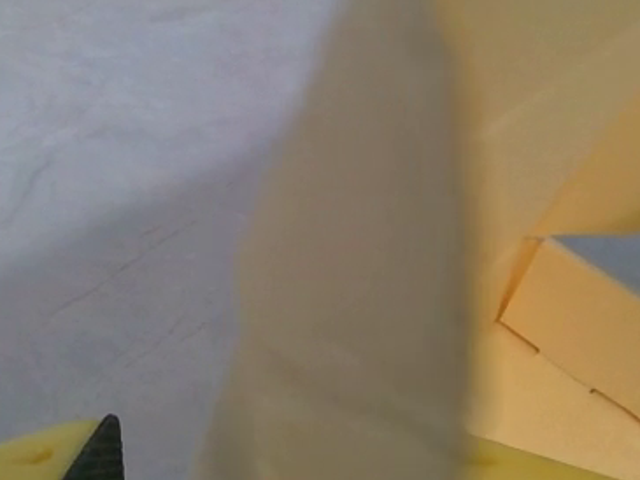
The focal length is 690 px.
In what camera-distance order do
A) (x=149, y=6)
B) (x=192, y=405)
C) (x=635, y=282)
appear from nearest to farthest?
(x=192, y=405)
(x=635, y=282)
(x=149, y=6)

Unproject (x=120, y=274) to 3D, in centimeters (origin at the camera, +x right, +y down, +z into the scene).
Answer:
(-7.0, 1.2, 23.6)

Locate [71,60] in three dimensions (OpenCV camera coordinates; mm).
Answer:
(-119, -86, 315)

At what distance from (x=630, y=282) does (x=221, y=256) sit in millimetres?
155

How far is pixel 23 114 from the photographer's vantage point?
0.283 meters

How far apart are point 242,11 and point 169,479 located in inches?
10.26

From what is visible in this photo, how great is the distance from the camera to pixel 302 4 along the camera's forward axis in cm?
38.4

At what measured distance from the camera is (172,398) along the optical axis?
0.208m

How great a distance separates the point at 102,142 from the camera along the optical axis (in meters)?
0.280

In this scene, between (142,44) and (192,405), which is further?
(142,44)

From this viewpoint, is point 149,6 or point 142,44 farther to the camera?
point 149,6

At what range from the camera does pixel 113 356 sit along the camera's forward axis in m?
0.214

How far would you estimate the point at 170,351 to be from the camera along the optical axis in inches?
8.62

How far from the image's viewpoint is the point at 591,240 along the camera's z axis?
0.287m

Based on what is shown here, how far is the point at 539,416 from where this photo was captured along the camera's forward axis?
0.221 metres

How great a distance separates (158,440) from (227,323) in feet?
0.152

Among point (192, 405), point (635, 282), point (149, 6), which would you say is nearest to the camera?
point (192, 405)

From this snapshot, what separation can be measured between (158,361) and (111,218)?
6.5 centimetres

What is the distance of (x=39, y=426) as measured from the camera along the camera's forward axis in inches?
7.64

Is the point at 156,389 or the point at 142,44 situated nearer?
the point at 156,389

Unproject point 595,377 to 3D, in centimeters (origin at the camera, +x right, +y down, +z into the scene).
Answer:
(8.4, 4.2, 22.6)

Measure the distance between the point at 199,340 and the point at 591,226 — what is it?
4.77 inches

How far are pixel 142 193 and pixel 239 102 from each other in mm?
74
